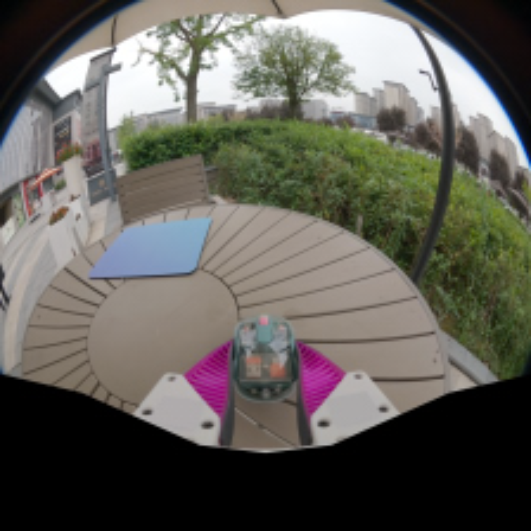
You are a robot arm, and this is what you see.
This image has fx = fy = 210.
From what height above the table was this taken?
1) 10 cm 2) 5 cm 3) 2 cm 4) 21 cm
4) 21 cm
